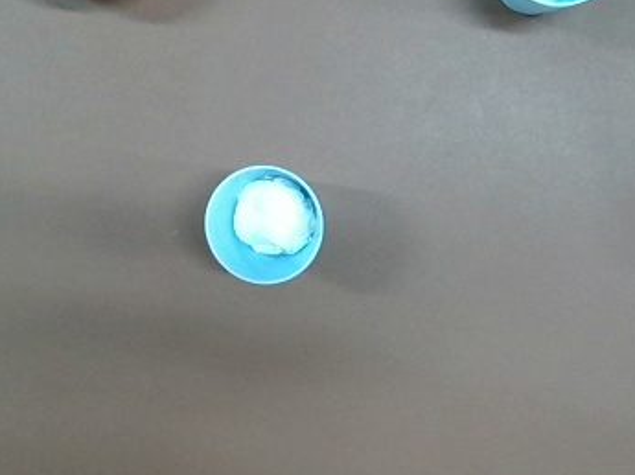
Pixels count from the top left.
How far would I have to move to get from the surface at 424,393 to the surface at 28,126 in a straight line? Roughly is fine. roughly 365 millimetres
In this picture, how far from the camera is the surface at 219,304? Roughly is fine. roughly 559 millimetres
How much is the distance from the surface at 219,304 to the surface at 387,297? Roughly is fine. roughly 130 millimetres
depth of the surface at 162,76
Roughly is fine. roughly 541 millimetres
